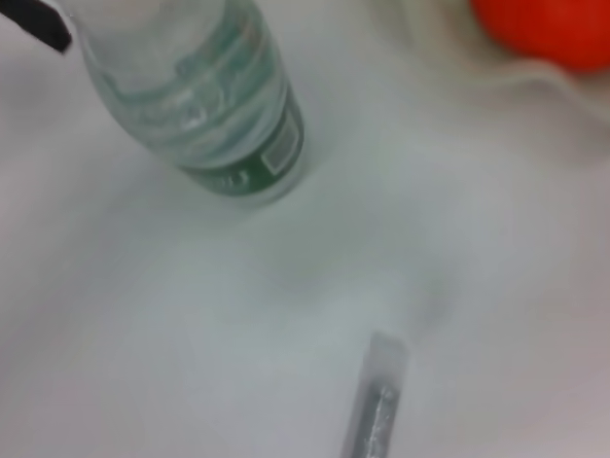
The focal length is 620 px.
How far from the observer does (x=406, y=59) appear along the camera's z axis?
0.995ft

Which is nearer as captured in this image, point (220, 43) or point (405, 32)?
point (220, 43)

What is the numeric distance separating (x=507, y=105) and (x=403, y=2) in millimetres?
72

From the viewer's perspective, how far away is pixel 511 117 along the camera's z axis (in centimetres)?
29.1

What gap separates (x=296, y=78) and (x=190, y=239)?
0.311 feet

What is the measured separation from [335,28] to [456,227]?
4.56 inches

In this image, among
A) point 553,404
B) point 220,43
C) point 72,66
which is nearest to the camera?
point 220,43

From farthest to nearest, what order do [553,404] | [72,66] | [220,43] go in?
[72,66] > [553,404] > [220,43]

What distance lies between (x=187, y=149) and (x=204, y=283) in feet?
0.35

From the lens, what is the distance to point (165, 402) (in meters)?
0.29

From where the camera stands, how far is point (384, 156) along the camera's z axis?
297 mm

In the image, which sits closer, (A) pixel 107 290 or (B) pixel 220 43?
(B) pixel 220 43

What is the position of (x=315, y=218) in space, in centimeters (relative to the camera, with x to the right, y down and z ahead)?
(0.5, -0.5, 29.6)

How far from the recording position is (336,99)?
1.000ft

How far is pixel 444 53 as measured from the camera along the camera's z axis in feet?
0.98

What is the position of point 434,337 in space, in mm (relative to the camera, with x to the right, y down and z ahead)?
(58, 48, 279)

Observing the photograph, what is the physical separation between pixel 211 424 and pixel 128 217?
107 mm

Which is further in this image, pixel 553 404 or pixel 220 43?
pixel 553 404

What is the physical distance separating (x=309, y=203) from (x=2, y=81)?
17.5 cm

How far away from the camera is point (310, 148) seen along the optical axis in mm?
302

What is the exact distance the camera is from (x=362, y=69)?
1.003 feet

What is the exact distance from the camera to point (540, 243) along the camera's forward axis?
280 mm

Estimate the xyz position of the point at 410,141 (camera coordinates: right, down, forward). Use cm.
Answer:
(5.0, -4.2, 29.6)
